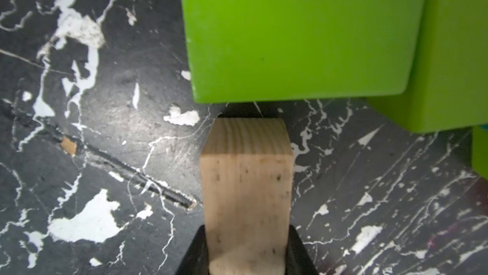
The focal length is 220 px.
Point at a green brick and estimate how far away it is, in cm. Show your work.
Location: (299, 36)
Endpoints: (185, 41), (417, 32)
Apparent size = sqrt((417 - 185)^2 + (41 - 32)^2) = 232 px
Real size ≈ 6.2 cm
Depth = focal length * real size / apparent size = 220 * 6.2 / 232 = 5.9 cm
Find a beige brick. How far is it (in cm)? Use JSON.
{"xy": [247, 184], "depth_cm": 7.0}
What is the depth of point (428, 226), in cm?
12.1
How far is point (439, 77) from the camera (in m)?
0.06
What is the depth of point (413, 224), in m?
0.12
